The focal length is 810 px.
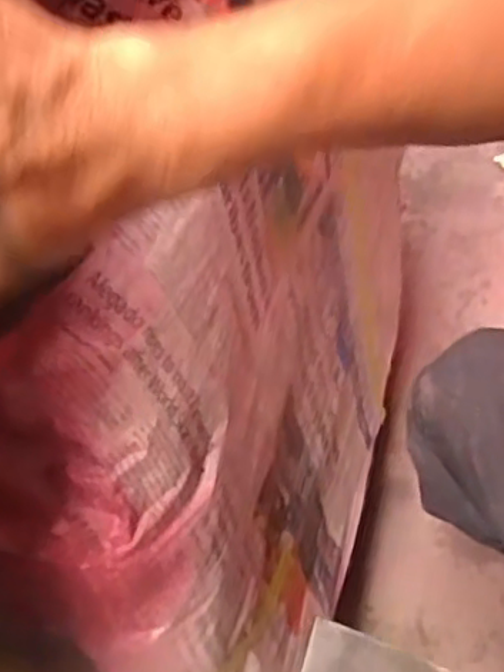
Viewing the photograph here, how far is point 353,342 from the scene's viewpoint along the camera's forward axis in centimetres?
78.3

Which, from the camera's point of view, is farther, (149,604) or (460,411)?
(460,411)

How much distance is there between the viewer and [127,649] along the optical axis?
459 mm

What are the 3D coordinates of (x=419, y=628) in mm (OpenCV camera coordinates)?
(189, 333, 875)

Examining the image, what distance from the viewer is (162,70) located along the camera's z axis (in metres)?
0.302

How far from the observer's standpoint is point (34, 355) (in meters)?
0.391

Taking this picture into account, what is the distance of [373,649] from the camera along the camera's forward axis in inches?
16.98

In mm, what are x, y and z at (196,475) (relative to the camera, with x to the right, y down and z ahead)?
(-30, 78, 450)

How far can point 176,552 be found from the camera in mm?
445

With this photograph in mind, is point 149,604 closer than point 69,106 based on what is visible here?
No

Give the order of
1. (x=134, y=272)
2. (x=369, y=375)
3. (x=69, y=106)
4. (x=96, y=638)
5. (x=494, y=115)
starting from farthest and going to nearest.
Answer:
(x=369, y=375) → (x=96, y=638) → (x=134, y=272) → (x=494, y=115) → (x=69, y=106)

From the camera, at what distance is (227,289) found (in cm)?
46.5

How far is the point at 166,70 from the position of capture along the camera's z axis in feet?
0.992

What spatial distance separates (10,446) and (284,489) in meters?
0.272

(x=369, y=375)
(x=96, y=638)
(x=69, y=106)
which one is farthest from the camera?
(x=369, y=375)

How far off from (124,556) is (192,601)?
0.213 ft

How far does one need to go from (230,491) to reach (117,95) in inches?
10.26

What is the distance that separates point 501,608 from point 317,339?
43.8 cm

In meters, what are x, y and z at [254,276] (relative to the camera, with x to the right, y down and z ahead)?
(0.003, -0.036, 0.520)

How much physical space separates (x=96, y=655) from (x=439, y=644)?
526 mm

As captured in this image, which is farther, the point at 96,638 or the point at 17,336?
the point at 96,638

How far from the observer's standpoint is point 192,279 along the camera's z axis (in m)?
0.429

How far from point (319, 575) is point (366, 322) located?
262 mm
